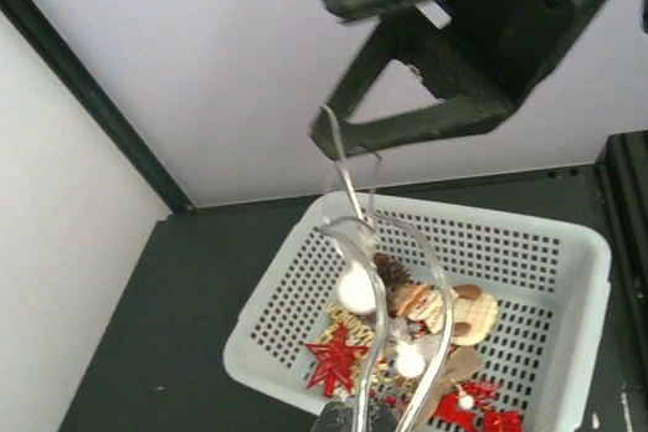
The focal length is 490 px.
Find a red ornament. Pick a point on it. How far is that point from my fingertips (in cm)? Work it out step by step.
Where the fingertips would meet: pixel (360, 427), depth: about 9.6 cm
Red ornament: pixel (335, 355), depth: about 58.1 cm
Forward = object depth - fingertip depth = 58.1 - 9.6 = 48.5 cm
Right of the fingertips: about -2.7 cm
Down from the fingertips: about 8.1 cm
Distance = sqrt(forward^2 + right^2 + down^2) = sqrt(48.5^2 + (-2.7)^2 + 8.1^2) = 49.2 cm
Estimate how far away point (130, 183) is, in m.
0.813
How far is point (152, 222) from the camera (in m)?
0.857
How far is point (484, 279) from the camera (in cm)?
58.7
